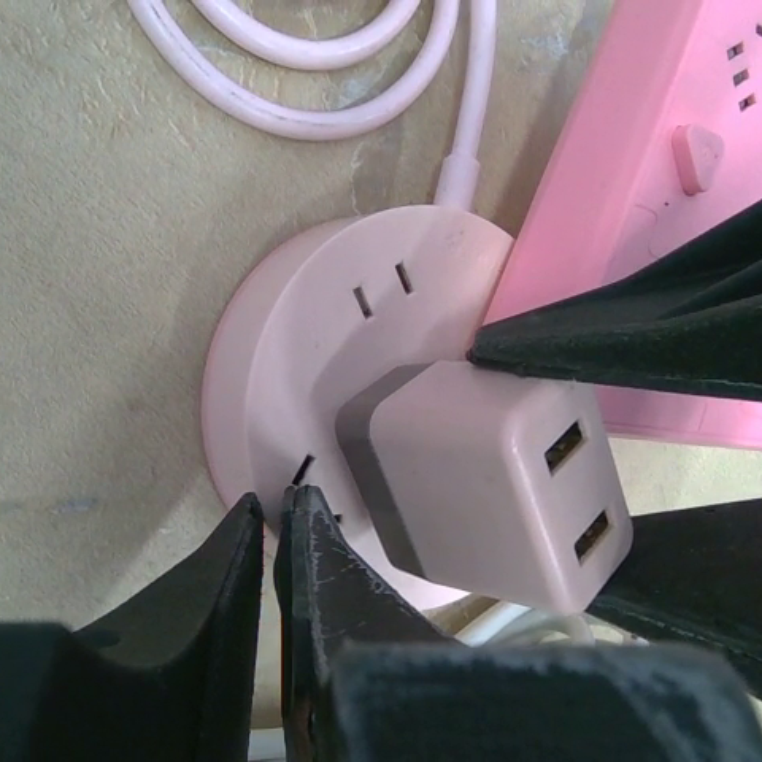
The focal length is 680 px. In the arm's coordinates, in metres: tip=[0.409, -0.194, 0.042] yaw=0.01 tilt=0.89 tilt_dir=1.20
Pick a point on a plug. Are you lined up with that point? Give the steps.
Plug: at (475, 445)
Spot straight below the gripper: (237, 476)
Error right in the picture: about 0.014 m
Error up in the picture: about 0.017 m
Picture right, in the arm's axes = (cos(yaw), sin(yaw)) = (cos(0.01), sin(0.01)) = (1.000, 0.010)
Picture up, in the arm's axes = (-sin(yaw), cos(yaw)) = (-0.010, 1.000)
Move = error right * picture right + error up * picture up = 0.014 * (1.000, 0.010) + 0.017 * (-0.010, 1.000) = (0.014, 0.017) m
New position = tip + move = (0.409, -0.194) + (0.014, 0.017) = (0.423, -0.177) m
Distance to move = sqrt(0.014^2 + 0.017^2) = 0.022 m
Lined up (within 0.02 m)? 0.022 >= 0.02, so no
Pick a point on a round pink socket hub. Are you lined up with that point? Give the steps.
Round pink socket hub: at (357, 302)
Spot straight below the gripper: (237, 476)
Error right in the picture: about 0.017 m
Error up in the picture: about 0.043 m
Picture right, in the arm's axes = (cos(yaw), sin(yaw)) = (cos(0.01), sin(0.01)) = (1.000, 0.010)
Picture up, in the arm's axes = (-sin(yaw), cos(yaw)) = (-0.010, 1.000)
Move = error right * picture right + error up * picture up = 0.017 * (1.000, 0.010) + 0.043 * (-0.010, 1.000) = (0.017, 0.043) m
New position = tip + move = (0.409, -0.194) + (0.017, 0.043) = (0.426, -0.151) m
Distance to move = sqrt(0.017^2 + 0.043^2) = 0.046 m
Lined up (within 0.02 m)? 0.046 >= 0.02, so no
